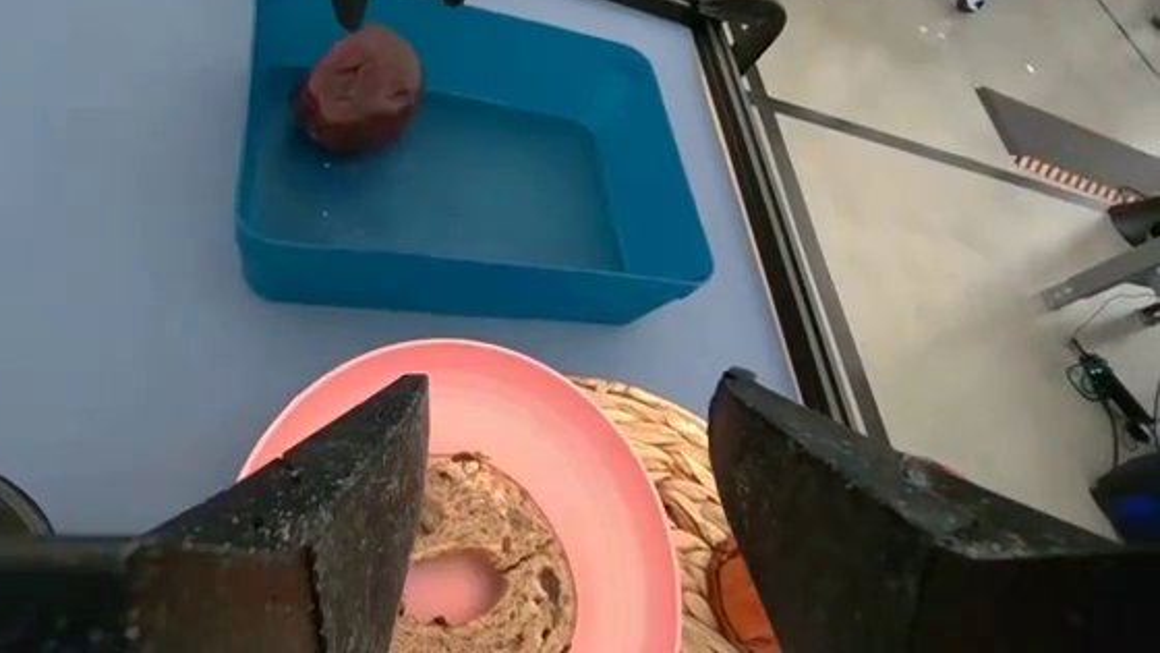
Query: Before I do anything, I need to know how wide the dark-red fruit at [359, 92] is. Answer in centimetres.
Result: 8 cm.
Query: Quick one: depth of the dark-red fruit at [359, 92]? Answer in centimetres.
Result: 36 cm.
